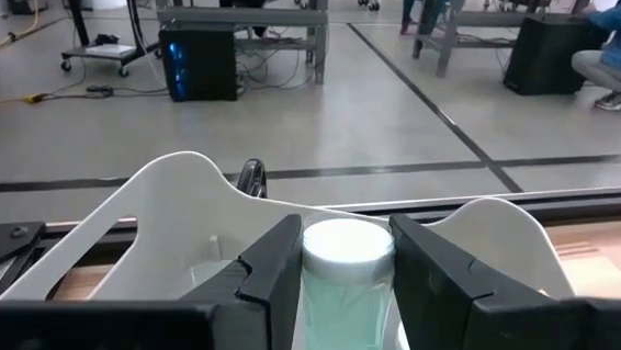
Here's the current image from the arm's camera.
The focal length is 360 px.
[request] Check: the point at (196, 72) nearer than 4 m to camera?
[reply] yes
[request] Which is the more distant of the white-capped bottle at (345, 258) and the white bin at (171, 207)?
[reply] the white bin
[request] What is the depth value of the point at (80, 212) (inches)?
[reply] 62.3 in
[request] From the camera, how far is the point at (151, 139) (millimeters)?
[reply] 2118 mm
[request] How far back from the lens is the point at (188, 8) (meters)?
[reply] 2.376 m
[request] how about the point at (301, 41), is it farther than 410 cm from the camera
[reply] no
